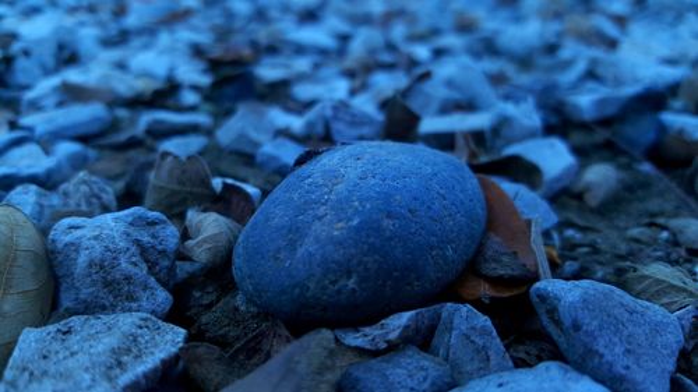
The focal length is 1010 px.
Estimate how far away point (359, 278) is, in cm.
29.8
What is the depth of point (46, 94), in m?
0.500
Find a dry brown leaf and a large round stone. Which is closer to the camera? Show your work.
Dry brown leaf: pixel (179, 184), depth ≈ 37.8 cm
Large round stone: pixel (362, 235), depth ≈ 30.3 cm
Compare the depths: 30.3 < 37.8
Closer: large round stone
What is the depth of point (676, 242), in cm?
38.5
